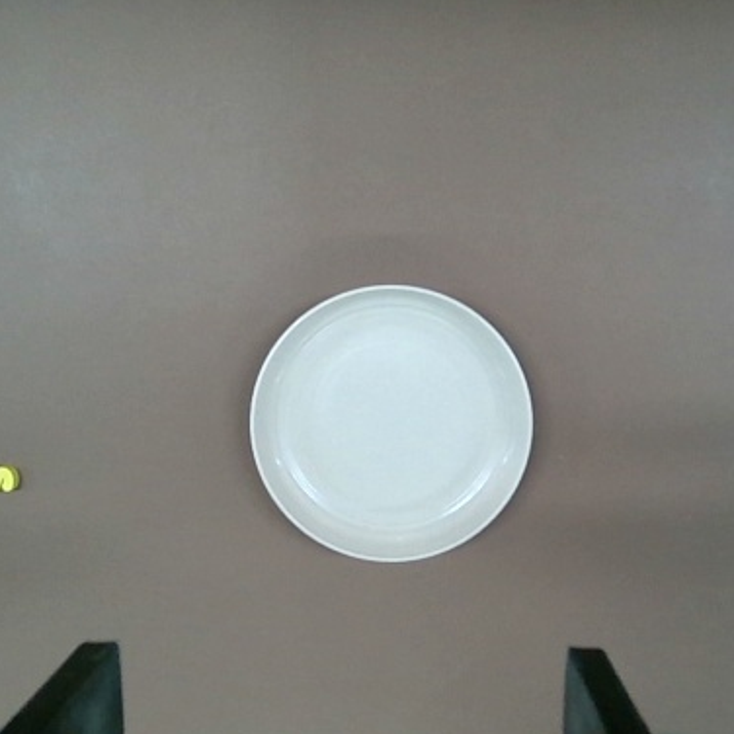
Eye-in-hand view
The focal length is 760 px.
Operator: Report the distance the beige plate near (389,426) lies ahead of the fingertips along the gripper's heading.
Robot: That'd be 386 millimetres.
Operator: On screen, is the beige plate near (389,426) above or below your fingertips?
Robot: In the image, the beige plate near (389,426) is above the fingertips.
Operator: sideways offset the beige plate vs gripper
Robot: Approximately 7 millimetres right.
